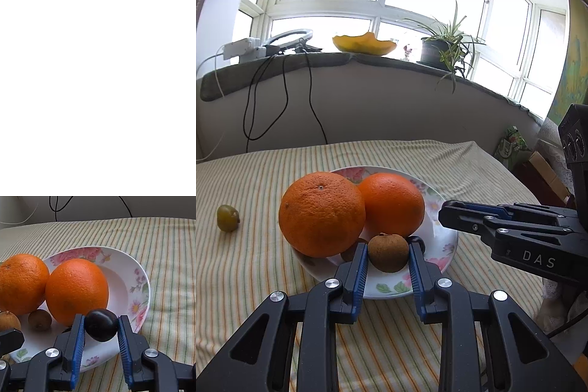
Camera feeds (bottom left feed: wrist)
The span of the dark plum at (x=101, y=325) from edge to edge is 2.4 centimeters.
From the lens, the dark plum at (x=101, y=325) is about 11.3 centimeters away.
